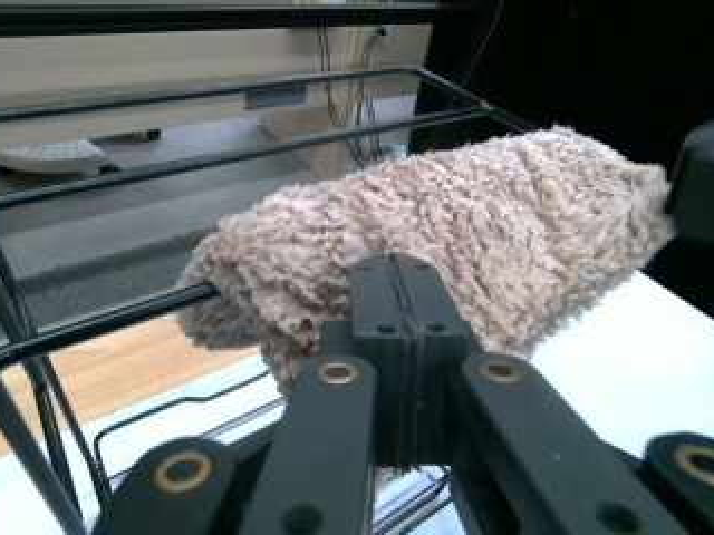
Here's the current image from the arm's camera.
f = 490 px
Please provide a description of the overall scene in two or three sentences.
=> A dark robotic gripper extends into the view from the bottom, in front of a fluffy beige cloth draped over a black wire rack. The rack stands on a white surface, with a strip of light wood visible at the left. In the background there are a grey floor, a pale wall or panel with hanging cables, and a dark area at the upper right.
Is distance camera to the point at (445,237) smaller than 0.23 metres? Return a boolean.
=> True
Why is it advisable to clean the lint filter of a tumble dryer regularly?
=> Regular cleaning maintains good airflow and reduces the risk of fire.
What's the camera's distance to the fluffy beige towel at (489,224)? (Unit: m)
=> Somewhere near 0.128 metres.
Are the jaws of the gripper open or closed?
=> Closed
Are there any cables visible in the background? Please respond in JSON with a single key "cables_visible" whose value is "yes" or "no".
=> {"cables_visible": "yes"}
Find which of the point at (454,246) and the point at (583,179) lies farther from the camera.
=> The point at (583,179) is deeper.
